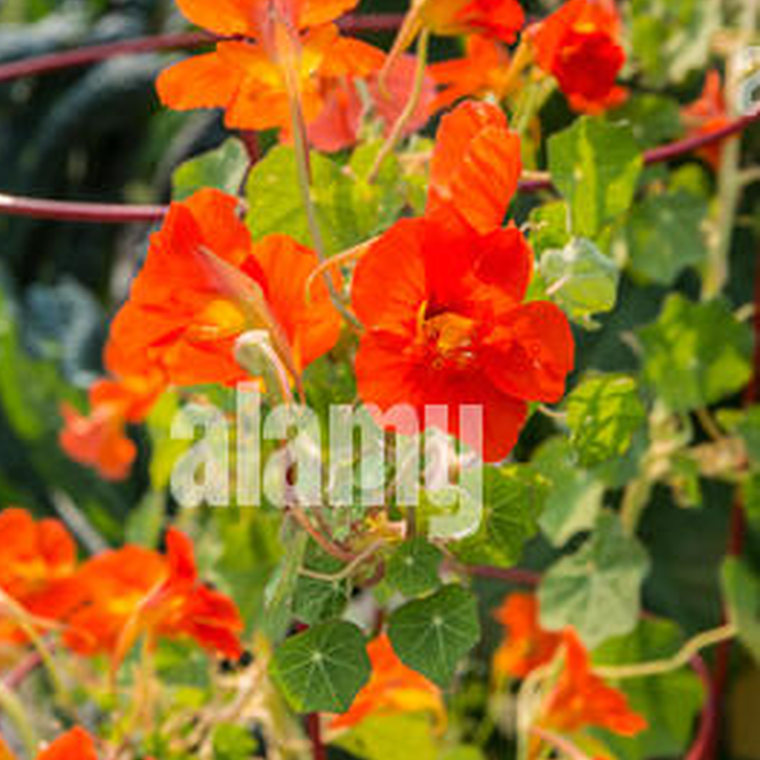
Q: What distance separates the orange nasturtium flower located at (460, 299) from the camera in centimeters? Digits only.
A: 51.7
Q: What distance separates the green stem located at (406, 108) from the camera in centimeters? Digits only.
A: 57.8
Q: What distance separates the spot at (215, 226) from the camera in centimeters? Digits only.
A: 54.2
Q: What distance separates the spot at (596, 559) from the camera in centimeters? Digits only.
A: 67.0
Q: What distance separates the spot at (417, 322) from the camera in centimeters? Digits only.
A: 51.7
